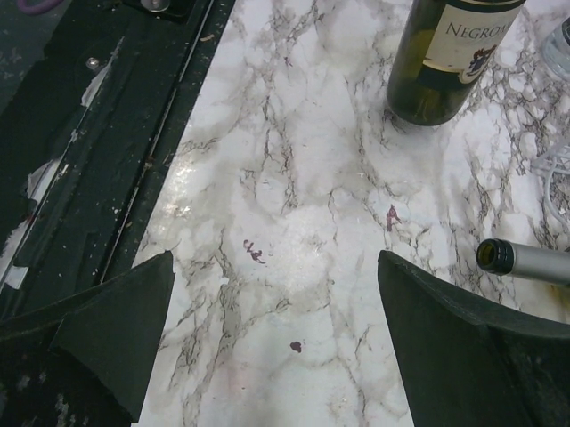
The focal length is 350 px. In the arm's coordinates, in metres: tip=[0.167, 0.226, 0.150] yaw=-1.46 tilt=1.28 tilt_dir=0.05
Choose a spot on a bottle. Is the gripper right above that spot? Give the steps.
Bottle: at (451, 37)
Spot straight below the gripper: (246, 310)
Error right in the picture ≈ 0.134 m
Error up in the picture ≈ 0.178 m
Picture right, in the arm's axes = (cos(yaw), sin(yaw)) = (cos(-1.46), sin(-1.46)) = (0.111, -0.994)
Picture up, in the arm's axes = (-sin(yaw), cos(yaw)) = (0.994, 0.111)
Move = error right * picture right + error up * picture up = 0.134 * (0.111, -0.994) + 0.178 * (0.994, 0.111) = (0.192, -0.113) m
Goal = tip + move = (0.167, 0.226) + (0.192, -0.113) = (0.359, 0.113) m
Distance to move = sqrt(0.192^2 + (-0.113)^2) = 0.223 m
Lined up (within 0.02 m)? 0.223 >= 0.02, so no
